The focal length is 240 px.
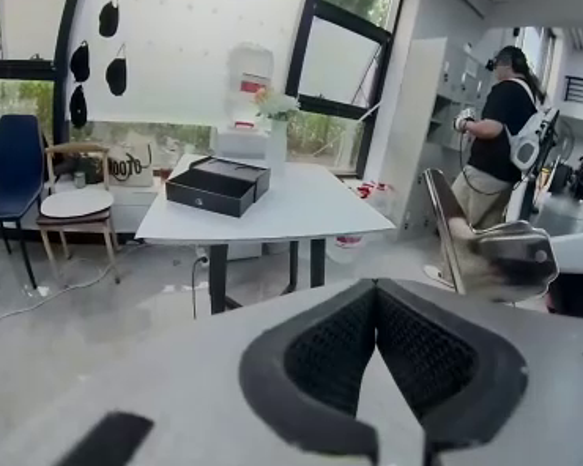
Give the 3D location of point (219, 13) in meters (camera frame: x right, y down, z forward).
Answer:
(-0.655, -1.499, 1.312)

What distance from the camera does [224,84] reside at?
1.210 meters

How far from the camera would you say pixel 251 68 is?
113.1 cm

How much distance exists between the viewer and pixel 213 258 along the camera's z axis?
33.08 inches

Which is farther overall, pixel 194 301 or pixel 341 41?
pixel 341 41

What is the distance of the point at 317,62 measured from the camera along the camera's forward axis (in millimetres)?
1712

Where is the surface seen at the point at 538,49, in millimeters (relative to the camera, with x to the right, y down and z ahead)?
(5611, -4077, 2418)

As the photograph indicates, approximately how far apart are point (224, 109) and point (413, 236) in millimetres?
1936

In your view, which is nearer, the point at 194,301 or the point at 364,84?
the point at 194,301

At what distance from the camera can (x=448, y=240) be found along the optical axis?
0.505 feet

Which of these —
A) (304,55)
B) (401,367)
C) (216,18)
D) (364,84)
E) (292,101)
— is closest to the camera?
(401,367)

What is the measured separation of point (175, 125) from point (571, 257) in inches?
84.95

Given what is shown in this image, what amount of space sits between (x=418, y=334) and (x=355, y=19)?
2387 millimetres

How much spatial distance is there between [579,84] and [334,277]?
8.208m

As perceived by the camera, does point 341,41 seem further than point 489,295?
Yes

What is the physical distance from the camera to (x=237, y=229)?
0.646 meters

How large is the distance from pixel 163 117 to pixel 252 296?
1387 millimetres

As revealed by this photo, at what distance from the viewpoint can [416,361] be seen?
0.082 m

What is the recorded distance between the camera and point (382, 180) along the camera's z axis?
6.973 feet

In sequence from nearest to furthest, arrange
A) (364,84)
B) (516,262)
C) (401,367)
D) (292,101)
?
(401,367)
(516,262)
(292,101)
(364,84)

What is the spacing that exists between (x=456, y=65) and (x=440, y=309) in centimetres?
219.9

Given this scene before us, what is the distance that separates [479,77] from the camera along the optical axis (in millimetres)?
1411

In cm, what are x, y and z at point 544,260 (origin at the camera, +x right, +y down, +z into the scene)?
(16.6, 3.3, 10.9)
